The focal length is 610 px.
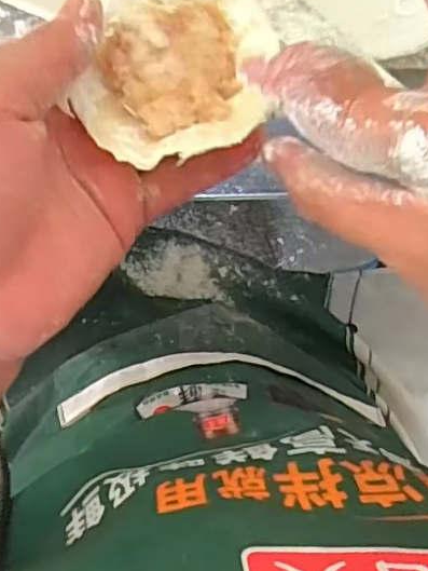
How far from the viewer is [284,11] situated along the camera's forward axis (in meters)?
0.271

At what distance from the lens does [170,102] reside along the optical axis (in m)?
0.205

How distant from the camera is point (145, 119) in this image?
0.206 metres

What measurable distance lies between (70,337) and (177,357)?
120 millimetres

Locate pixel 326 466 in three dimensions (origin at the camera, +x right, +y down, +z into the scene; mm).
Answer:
(44, 71, 239)

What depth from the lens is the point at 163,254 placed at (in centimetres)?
59.1

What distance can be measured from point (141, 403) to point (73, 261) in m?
0.175

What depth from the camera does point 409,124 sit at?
0.508 ft

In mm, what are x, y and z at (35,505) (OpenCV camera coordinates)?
(-81, 99, 269)

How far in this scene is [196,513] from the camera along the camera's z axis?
205mm

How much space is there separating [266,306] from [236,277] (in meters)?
0.038

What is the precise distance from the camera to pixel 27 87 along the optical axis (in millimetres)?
176

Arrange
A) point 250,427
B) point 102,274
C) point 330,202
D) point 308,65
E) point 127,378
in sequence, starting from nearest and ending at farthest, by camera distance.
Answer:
point 308,65
point 330,202
point 102,274
point 250,427
point 127,378

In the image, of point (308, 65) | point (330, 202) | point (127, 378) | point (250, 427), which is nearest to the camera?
point (308, 65)

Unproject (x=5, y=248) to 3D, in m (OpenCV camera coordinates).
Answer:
(-0.060, -0.011, 0.177)

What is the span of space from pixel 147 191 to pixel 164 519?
0.114 metres

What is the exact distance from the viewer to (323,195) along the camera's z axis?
0.188m

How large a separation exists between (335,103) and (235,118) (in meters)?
0.047

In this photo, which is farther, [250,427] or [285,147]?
[250,427]

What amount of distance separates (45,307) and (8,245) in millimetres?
24

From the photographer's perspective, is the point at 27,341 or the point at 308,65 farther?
the point at 27,341

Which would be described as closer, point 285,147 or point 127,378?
point 285,147

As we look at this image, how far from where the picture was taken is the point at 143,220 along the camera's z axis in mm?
222
